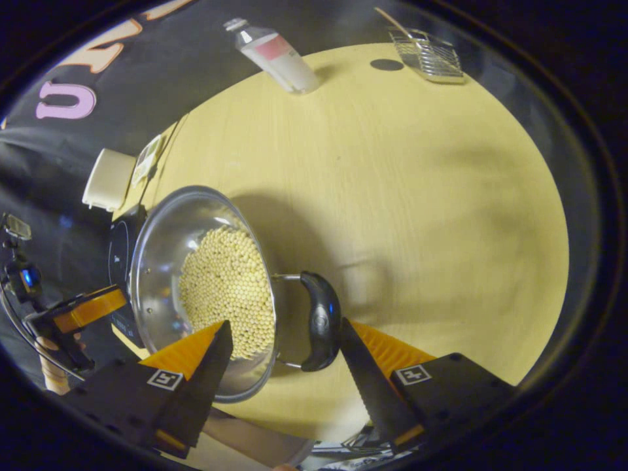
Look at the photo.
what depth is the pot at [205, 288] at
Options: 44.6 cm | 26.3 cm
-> 26.3 cm
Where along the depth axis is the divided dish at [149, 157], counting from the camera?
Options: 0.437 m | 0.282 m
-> 0.437 m
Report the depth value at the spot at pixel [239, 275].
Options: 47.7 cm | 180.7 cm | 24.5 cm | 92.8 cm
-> 24.5 cm
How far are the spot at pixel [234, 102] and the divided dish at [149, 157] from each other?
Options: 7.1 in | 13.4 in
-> 13.4 in
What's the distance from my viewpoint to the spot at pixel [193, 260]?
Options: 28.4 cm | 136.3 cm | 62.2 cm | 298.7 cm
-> 28.4 cm
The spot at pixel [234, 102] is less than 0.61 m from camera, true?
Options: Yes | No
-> Yes
